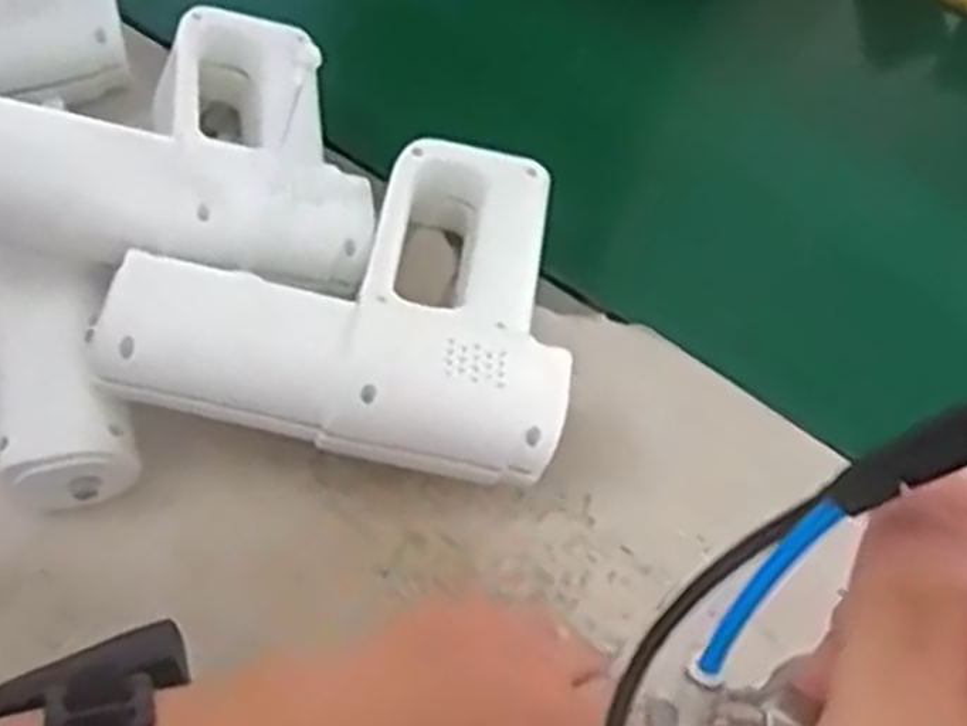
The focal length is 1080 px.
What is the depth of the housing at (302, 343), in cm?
52.6
